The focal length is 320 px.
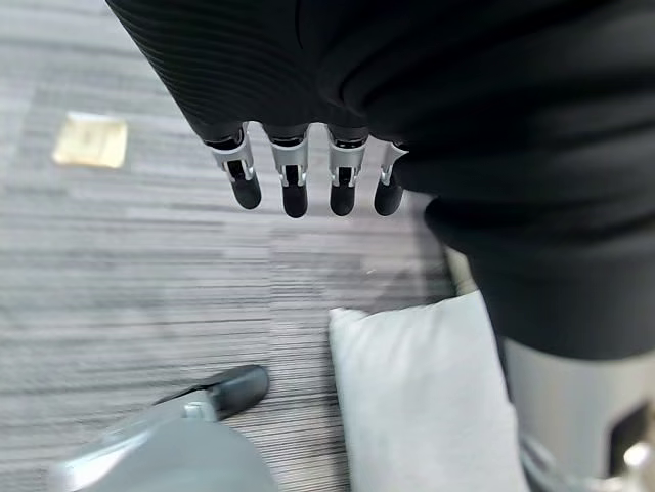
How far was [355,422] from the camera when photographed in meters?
0.485

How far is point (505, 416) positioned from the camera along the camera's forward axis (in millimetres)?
388

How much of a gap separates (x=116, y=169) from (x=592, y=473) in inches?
30.09

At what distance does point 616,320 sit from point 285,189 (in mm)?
148

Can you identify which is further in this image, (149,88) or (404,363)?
(149,88)

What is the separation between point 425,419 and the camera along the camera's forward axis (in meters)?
0.430

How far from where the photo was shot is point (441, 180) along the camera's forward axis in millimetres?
66

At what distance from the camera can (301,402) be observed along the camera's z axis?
0.548 m

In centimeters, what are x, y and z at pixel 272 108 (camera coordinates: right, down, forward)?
(-1.7, -4.4, 9.0)

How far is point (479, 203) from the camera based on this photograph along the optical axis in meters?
0.064

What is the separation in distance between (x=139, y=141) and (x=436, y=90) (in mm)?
760

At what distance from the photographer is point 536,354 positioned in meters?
0.072

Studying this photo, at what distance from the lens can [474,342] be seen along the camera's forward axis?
0.408 m

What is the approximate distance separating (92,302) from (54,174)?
0.265 m

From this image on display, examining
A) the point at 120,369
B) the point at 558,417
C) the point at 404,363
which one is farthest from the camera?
the point at 120,369

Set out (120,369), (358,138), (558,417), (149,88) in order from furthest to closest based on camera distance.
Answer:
(149,88) > (120,369) > (358,138) > (558,417)

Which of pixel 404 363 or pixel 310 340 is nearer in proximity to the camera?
pixel 404 363

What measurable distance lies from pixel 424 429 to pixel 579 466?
0.397m

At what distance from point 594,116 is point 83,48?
39.37 inches

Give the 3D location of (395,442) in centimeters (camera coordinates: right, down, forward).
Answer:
(8.5, 24.9, 45.0)

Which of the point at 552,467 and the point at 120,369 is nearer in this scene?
the point at 552,467

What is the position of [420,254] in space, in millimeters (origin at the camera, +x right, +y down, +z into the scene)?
(188, -21, 704)

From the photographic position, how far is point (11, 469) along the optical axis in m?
0.432
